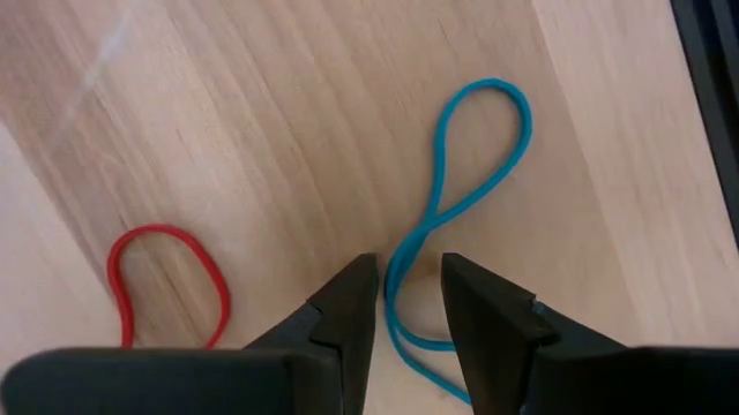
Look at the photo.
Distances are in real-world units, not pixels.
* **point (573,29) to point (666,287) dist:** 9 cm.
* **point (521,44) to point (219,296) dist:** 11 cm.
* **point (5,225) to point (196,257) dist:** 4 cm.
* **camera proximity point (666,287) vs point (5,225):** Point (5,225).
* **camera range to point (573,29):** 11 cm.
